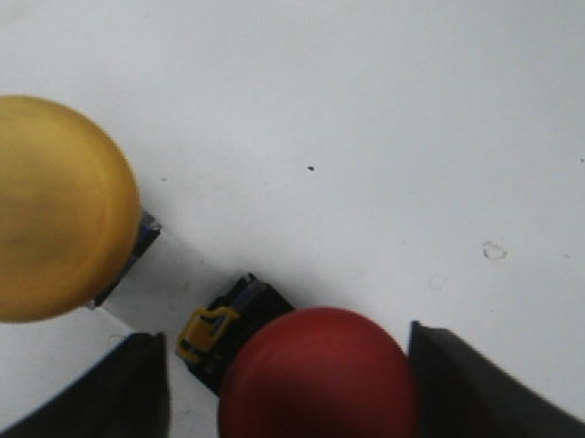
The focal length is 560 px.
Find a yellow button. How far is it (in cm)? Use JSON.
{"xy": [29, 205], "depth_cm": 9.4}
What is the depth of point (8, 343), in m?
0.16
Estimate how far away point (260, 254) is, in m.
0.18
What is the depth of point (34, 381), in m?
0.16
